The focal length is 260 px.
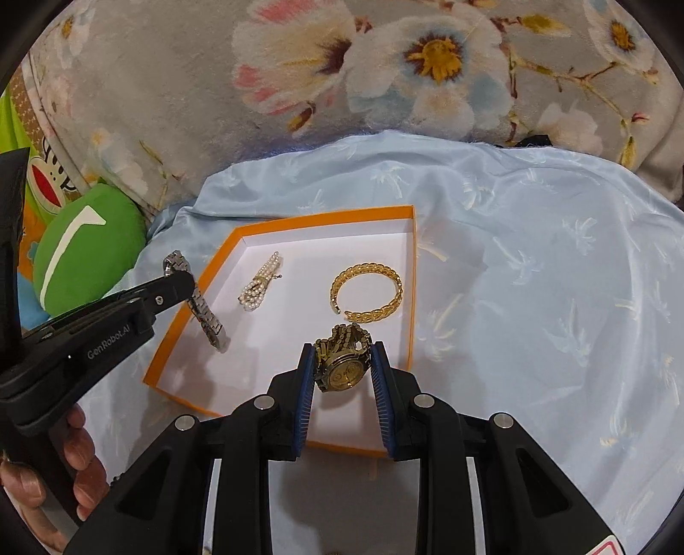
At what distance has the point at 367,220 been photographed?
25.4cm

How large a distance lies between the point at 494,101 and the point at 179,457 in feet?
1.384

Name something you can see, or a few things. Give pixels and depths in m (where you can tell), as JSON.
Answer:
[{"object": "silver link watch band", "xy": [205, 312]}, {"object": "green cushion", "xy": [86, 256]}, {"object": "orange box", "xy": [408, 299]}, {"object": "gold watch", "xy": [342, 363], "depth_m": 0.115}, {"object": "gold open bangle", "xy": [368, 295]}]

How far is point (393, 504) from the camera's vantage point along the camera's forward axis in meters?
0.107

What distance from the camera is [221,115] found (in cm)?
30.2

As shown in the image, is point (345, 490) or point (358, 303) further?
point (358, 303)

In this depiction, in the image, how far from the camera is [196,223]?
0.369m

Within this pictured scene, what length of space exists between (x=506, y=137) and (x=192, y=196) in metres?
0.549

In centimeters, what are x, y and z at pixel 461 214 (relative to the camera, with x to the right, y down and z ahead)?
(10.8, -6.7, 22.3)

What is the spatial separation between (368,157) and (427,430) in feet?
0.958

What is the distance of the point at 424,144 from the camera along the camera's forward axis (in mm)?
267

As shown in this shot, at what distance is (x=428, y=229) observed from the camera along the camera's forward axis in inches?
9.27

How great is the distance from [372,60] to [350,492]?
403 mm

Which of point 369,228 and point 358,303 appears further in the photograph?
point 369,228

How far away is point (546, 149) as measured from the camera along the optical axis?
25.5cm

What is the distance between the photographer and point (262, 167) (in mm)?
331

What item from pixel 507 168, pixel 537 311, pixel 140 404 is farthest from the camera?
pixel 507 168

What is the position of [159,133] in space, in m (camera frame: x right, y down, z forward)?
(-0.311, -0.260, 0.310)
